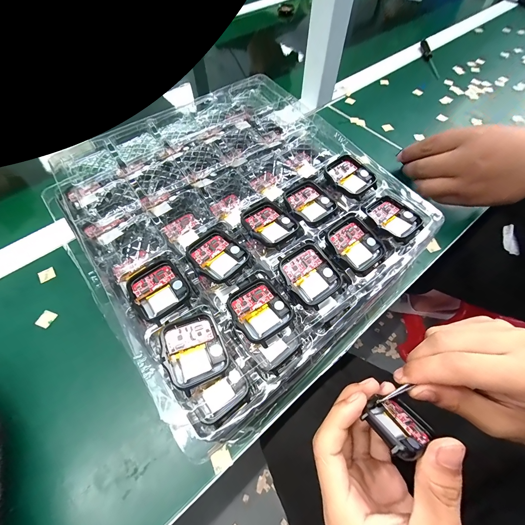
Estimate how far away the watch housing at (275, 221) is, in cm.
21.1
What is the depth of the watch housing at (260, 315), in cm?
17.8
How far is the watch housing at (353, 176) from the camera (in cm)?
23.6
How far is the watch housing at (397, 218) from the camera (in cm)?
22.2
